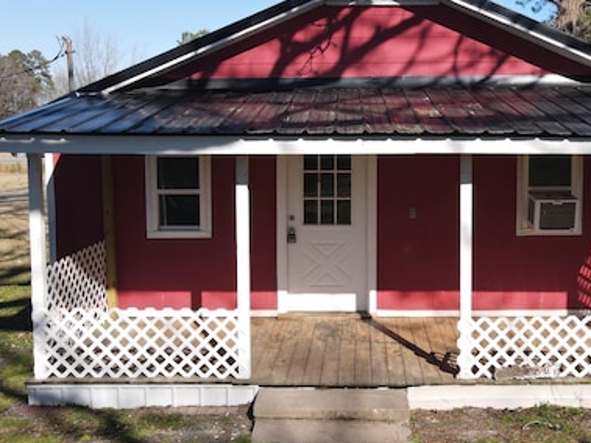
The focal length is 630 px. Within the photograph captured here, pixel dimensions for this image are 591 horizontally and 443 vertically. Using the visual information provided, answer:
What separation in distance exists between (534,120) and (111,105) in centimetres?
450

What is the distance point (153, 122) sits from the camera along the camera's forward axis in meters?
6.19

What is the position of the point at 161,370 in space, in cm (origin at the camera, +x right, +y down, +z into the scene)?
(-127, 142, 626)

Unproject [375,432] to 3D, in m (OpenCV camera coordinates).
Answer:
(0.69, 1.82, 5.49)

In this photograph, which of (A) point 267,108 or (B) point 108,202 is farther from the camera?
(B) point 108,202

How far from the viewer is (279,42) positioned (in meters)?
7.76

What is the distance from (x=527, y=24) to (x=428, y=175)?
7.09ft

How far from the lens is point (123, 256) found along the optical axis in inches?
325

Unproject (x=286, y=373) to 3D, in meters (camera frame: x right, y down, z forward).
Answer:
(-0.08, 1.50, 6.37)

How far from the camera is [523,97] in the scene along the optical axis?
272 inches

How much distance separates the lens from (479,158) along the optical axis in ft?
25.0

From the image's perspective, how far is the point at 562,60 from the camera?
736 cm

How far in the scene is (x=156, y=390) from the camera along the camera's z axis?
246 inches

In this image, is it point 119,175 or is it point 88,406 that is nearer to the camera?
point 88,406

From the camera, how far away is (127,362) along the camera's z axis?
6.88m

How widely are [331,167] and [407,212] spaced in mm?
1124

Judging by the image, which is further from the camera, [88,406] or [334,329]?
[334,329]

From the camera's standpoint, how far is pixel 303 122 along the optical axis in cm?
599

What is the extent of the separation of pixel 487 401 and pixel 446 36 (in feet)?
14.1

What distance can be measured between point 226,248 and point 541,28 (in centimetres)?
469

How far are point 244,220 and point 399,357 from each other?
2.23 meters
